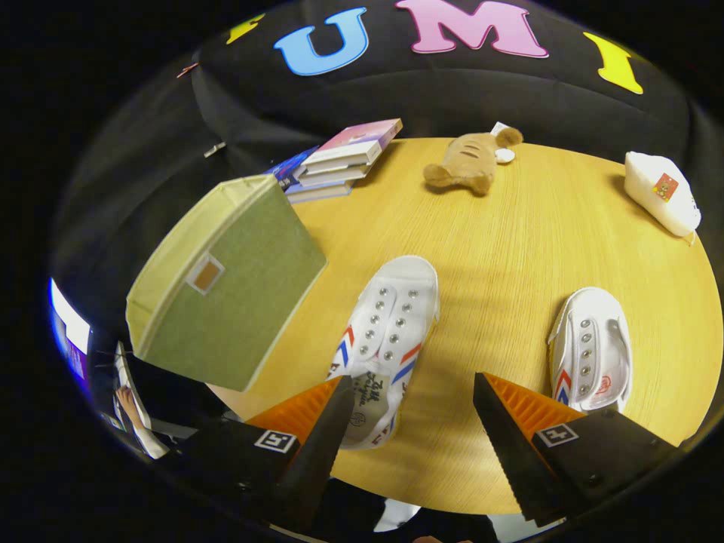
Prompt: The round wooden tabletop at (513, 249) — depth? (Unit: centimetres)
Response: 28 cm

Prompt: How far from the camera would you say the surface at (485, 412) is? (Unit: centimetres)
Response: 10 cm

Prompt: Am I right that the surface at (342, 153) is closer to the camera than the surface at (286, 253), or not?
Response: No

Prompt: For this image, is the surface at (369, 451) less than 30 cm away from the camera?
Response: Yes

